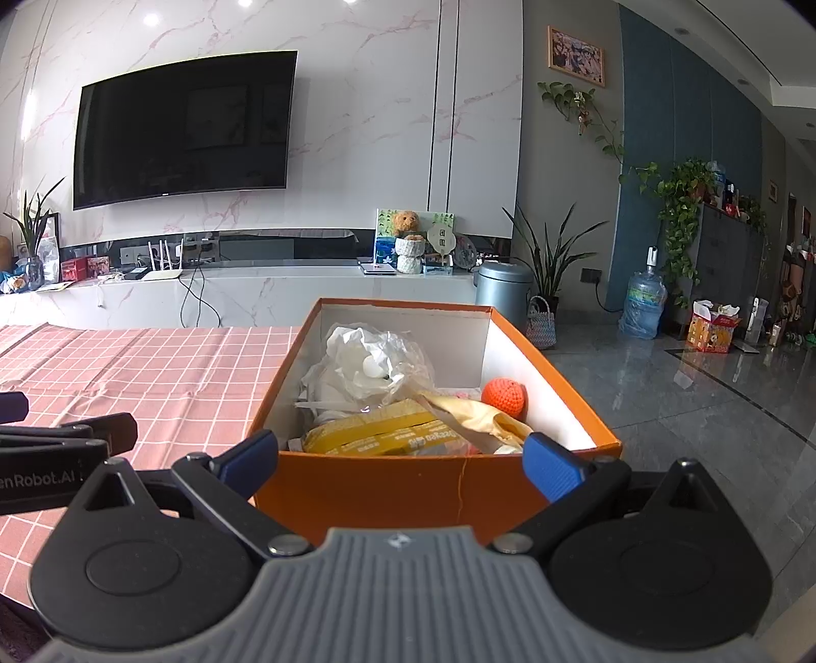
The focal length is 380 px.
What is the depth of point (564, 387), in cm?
27.8
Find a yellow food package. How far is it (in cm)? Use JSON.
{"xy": [398, 429], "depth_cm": 25.8}
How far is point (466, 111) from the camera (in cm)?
169.6
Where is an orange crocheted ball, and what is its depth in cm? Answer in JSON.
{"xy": [505, 394], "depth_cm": 34.1}
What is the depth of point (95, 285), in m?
1.390
